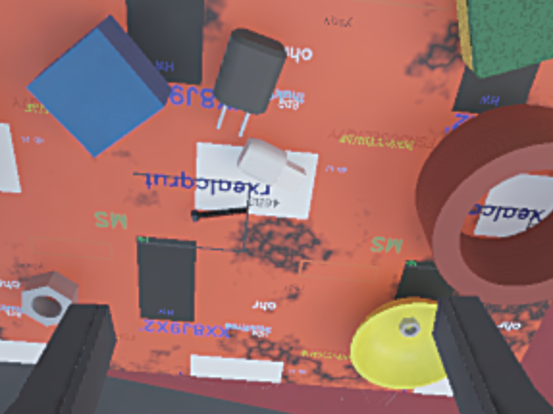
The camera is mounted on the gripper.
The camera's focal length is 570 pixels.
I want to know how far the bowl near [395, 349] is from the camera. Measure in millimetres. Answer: around 415 millimetres
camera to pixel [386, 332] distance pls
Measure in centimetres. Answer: around 41 centimetres
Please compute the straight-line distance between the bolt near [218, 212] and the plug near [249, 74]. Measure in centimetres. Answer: around 10 centimetres
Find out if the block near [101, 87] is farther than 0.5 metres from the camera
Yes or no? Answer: no
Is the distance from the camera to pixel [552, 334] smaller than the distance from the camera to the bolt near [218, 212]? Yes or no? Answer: no
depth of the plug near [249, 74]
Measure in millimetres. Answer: around 288 millimetres
